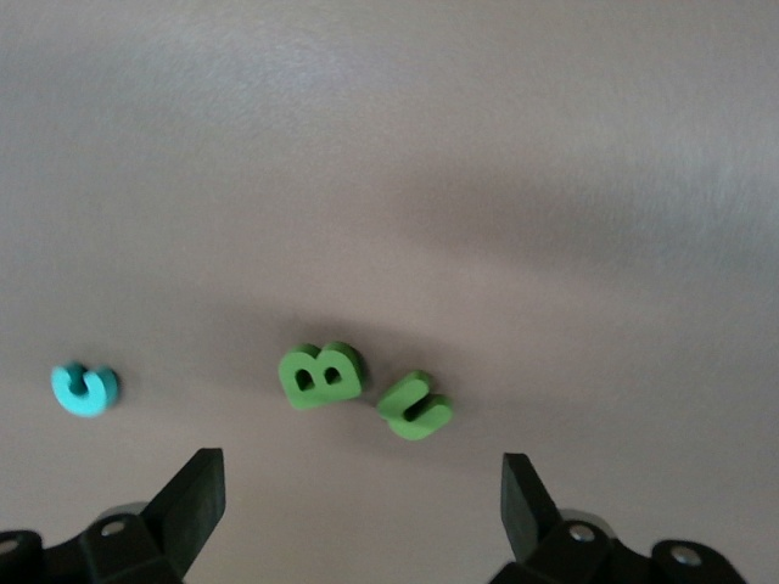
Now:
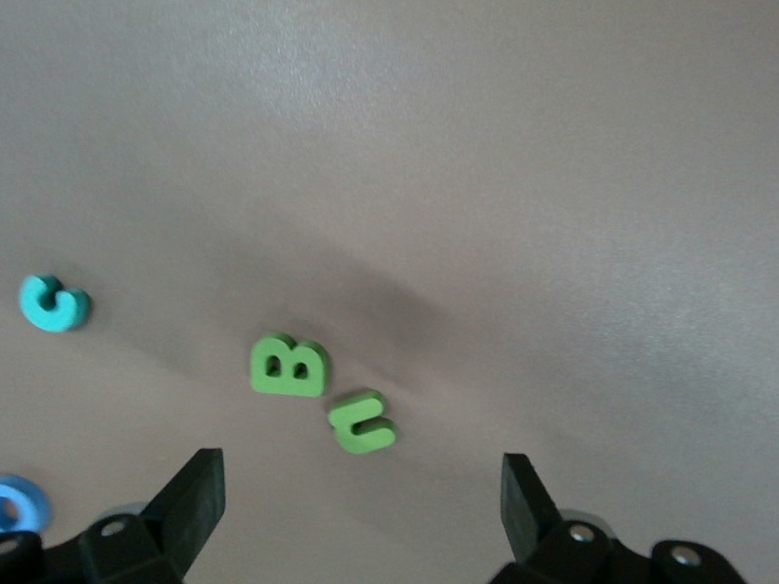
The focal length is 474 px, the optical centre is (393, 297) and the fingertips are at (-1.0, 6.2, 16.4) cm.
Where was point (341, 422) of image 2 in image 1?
[391, 413]
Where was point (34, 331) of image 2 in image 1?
[76, 420]
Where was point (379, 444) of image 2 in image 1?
[437, 424]
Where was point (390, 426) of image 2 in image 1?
[443, 401]
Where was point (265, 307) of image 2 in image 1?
[279, 324]
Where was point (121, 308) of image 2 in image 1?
[146, 371]
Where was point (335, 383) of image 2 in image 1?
[373, 376]
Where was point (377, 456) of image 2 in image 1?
[438, 437]
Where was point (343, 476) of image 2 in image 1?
[405, 467]
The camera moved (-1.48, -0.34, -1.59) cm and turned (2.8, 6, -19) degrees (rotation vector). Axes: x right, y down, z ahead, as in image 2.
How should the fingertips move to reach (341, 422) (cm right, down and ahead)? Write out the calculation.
In image 1: (391, 413)
Lens distortion: small
Without the rotation = (391, 413) rotated by (-2.8, -6, 19) degrees = (299, 423)
Shift in x = 299 - 341 = -42 px
Pixels from centre = 299 - 393 = -94 px
Depth = (focal length * move right - pixels from centre * move ahead) / shift = (474 * (-1.48) - (-94) * (-1.59)) / (-42) = (-701.52 - 149.46) / (-42) = -850.98 / (-42) = 20.3 cm
Right of the camera = (x - centre x) * depth / focal length = (341 - 393) * 20.3 / 474 = -2.2 cm
Down from the camera = (y - centre y) * depth / focal length = (422 - 297) * 20.3 / 474 = 5.4 cm
Offset = (right, down, depth) - fingertips = (-2.2, 5.4, 20.3) - (-1.0, 6.2, 16.4) = (-1.2, -0.8, 3.9) cm
Between the fingers? no
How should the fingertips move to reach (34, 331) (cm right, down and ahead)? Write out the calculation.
In image 1: (76, 420)
Lens distortion: small
Without the rotation = (76, 420) rotated by (-2.8, -6, 19) degrees = (-34, 326)
Shift in x = -34 - 34 = -68 px
Pixels from centre = -34 - 393 = -427 px
Depth = (focal length * move right - pixels from centre * move ahead) / shift = (474 * (-1.48) - (-427) * (-1.59)) / (-68) = (-701.52 - 678.93) / (-68) = -1380.45 / (-68) = 20.3 cm
Right of the camera: about -15.6 cm
Down from the camera: about 1.5 cm
Offset = (right, down, depth) - fingertips = (-15.6, 1.5, 20.3) - (-1.0, 6.2, 16.4) = (-14.6, -4.7, 3.9) cm
Between the fingers? no
